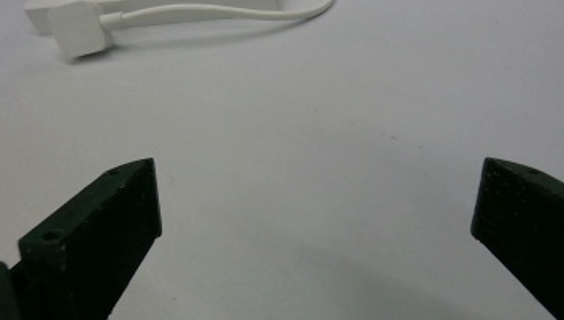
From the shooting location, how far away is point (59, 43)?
9.96 inches

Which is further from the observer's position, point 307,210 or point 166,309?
point 307,210

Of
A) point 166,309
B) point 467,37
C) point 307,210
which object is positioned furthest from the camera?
point 467,37

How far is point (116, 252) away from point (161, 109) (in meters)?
0.156

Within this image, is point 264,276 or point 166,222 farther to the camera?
point 166,222

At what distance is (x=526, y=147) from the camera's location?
0.169 m

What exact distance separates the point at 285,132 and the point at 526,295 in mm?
127

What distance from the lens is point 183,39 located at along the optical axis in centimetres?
26.8

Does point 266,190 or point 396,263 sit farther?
point 266,190

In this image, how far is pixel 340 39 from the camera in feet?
0.810

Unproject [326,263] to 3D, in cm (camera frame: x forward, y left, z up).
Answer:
(14.2, -1.8, -4.2)

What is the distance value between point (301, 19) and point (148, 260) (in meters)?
0.208

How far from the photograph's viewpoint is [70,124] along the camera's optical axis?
214 millimetres

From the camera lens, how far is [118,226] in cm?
7.4

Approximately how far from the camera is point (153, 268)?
148mm

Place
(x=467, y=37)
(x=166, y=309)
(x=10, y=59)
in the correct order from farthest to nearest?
(x=10, y=59) → (x=467, y=37) → (x=166, y=309)

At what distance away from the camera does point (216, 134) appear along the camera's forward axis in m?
0.196

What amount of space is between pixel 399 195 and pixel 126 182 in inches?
4.76

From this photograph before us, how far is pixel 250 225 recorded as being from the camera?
0.514 ft

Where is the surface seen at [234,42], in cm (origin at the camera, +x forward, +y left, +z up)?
(25.9, 3.6, 8.9)

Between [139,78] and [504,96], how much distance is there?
0.763ft

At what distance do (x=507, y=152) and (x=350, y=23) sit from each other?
0.488 ft

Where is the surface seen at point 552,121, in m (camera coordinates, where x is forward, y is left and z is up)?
(0.178, -0.142, 0.020)
